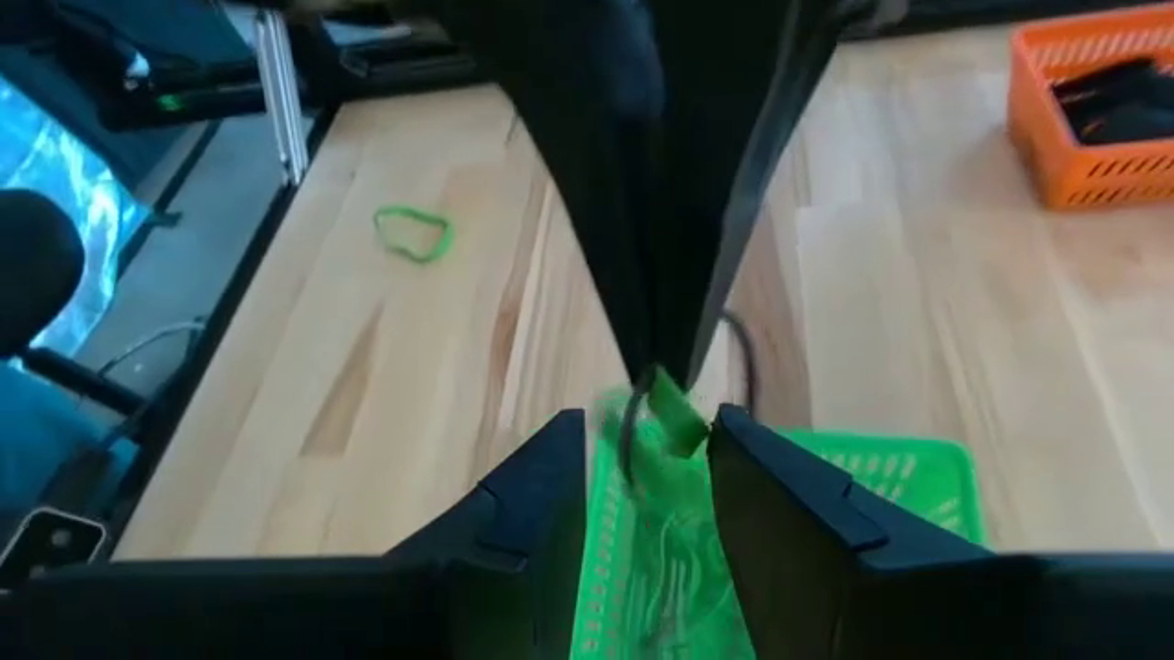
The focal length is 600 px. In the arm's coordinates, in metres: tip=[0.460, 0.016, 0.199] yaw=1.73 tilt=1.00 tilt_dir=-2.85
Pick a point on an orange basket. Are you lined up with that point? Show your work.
Orange basket: at (1101, 110)
Going straight down, the gripper lands at: (657, 432)
Gap right in the image ≈ 0.256 m
Gap up in the image ≈ 0.259 m
Image right, in the arm's axes = (cos(yaw), sin(yaw)) = (cos(1.73), sin(1.73)) = (-0.159, 0.987)
Image up, in the arm's axes = (-sin(yaw), cos(yaw)) = (-0.987, -0.159)
Move = gap right × image right + gap up × image up = 0.256 × (-0.159, 0.987) + 0.259 × (-0.987, -0.159) = (-0.296, 0.211) m
New position = tip + move = (0.460, 0.016) + (-0.296, 0.211) = (0.164, 0.227) m
Distance to move = √((-0.296)² + 0.211²) = 0.364 m
Lined up (within 0.02 m)? 0.364 ≥ 0.02, so no
